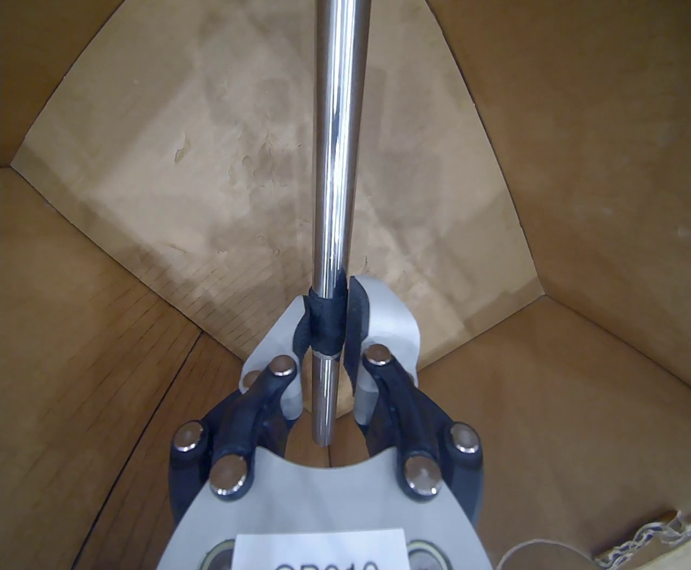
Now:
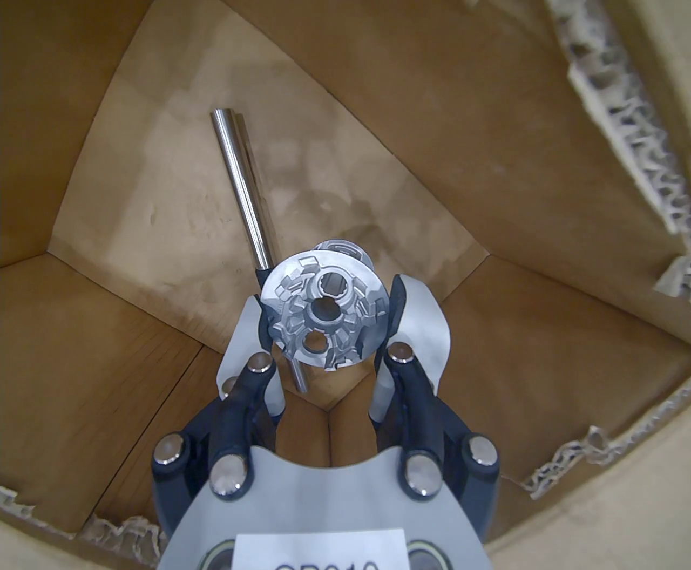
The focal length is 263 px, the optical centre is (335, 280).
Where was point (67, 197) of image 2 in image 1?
[60, 94]
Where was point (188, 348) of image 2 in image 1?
[186, 333]
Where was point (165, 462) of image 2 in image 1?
on the gripper
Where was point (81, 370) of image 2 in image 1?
[43, 354]
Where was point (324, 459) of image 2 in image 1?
hidden
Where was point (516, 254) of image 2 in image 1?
[598, 307]
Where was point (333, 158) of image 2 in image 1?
[435, 145]
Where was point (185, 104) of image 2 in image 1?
[276, 11]
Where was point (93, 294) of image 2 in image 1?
[66, 240]
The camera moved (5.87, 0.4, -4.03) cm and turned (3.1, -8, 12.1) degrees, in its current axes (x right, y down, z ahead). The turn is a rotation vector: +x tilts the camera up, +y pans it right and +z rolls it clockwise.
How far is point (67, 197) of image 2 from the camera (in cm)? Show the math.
Same point in image 1: (60, 94)
Lens distortion: too large to triangulate
Depth ≈ 17.3 cm
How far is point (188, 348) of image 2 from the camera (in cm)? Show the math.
Same point in image 1: (186, 333)
Lens distortion: small
Corrected for the turn = (186, 333) rotated by (-3.1, 8, -12.1) degrees = (244, 369)
Parallax in x = 244 - 188 = 56 px
Pixels from centre = 244 - 335 = -91 px
Depth = (focal length * move right - pixels from centre * move ahead) / parallax = (263 * 5.87 - (-91) * (-4.03)) / 56 = (1543.81 - 366.73) / 56 = 1177.08 / 56 = 21.0 cm
